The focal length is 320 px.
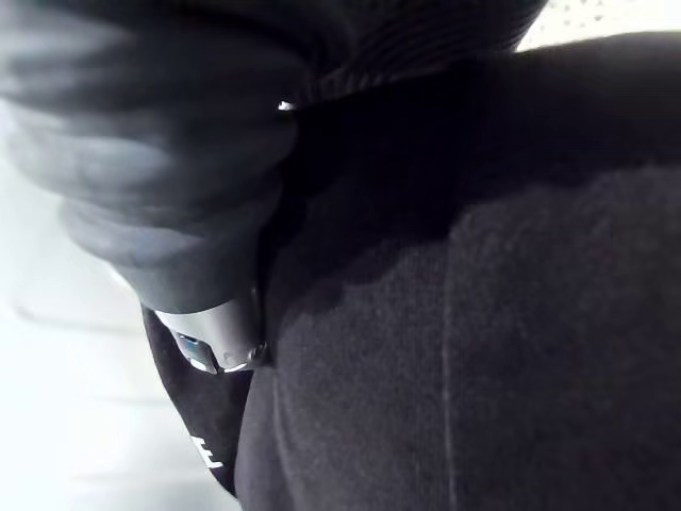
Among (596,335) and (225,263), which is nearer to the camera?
(596,335)

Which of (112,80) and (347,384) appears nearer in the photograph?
(112,80)

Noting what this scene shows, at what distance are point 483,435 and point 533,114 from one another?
0.06 meters

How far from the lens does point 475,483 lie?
0.07 meters

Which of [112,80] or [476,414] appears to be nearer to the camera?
[112,80]

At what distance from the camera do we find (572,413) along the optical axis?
0.227ft

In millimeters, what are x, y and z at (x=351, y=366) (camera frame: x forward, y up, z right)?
(75, -23, 5)

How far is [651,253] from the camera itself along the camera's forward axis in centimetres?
4.1

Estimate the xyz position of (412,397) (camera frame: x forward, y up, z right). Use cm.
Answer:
(7.3, -3.0, 1.8)

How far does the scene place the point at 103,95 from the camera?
39 mm

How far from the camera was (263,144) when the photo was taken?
0.187ft

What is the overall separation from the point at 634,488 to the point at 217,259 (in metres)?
0.10

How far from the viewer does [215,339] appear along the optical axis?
80 millimetres

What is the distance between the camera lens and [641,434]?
5.8 centimetres

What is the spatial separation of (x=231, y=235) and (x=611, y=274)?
0.211ft

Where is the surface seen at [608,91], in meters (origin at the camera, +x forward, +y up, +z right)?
(0.045, 0.025, 0.039)

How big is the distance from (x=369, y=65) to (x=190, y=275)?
65 millimetres

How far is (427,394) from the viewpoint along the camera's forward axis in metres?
0.07

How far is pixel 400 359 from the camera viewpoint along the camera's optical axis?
7.2 centimetres

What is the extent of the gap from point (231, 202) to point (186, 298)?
2.5 centimetres

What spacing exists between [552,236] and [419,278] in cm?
3.2
